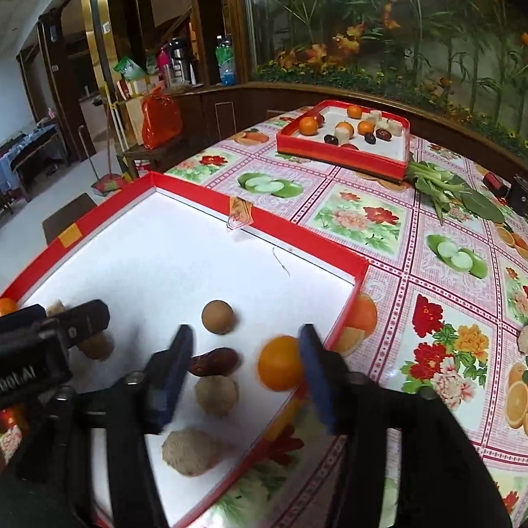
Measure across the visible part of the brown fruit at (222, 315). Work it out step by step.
Real span ≈ 2.2 cm
Endpoints: (206, 329), (232, 307)
Span in the image = √((232 - 206)² + (329 - 307)²) = 34 px
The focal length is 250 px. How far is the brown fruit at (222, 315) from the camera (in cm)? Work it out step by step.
Depth = focal length × real span / span in the image = 250 × 2.2 / 34 = 16.2 cm
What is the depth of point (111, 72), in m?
1.254
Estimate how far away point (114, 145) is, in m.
1.802
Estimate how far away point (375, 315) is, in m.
0.171
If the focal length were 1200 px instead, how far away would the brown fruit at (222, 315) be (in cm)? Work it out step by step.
Depth = focal length × real span / span in the image = 1200 × 2.2 / 34 = 77.6 cm
